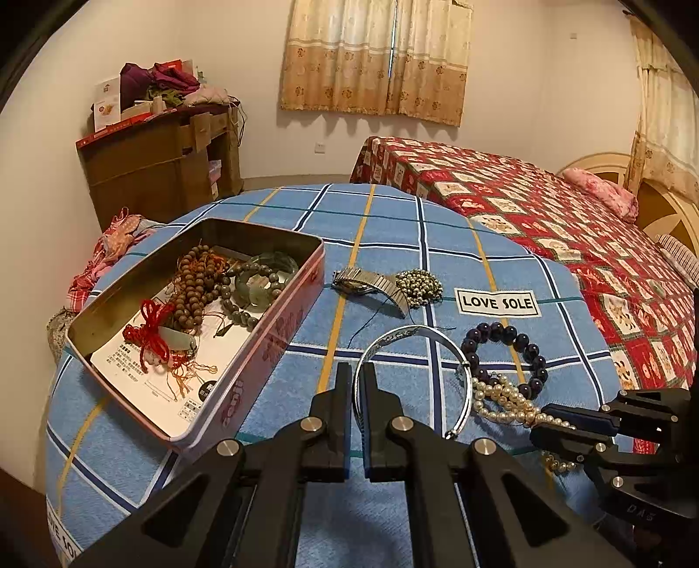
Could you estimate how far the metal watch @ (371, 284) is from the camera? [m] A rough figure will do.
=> 0.23 meters.
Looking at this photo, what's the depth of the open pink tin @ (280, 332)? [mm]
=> 178 millimeters.
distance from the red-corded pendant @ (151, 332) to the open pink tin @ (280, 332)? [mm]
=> 107 millimeters.
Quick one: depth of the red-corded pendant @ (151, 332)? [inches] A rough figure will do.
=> 6 inches.
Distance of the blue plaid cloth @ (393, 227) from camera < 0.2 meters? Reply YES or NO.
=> NO.
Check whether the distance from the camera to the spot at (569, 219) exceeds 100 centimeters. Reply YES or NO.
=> NO.
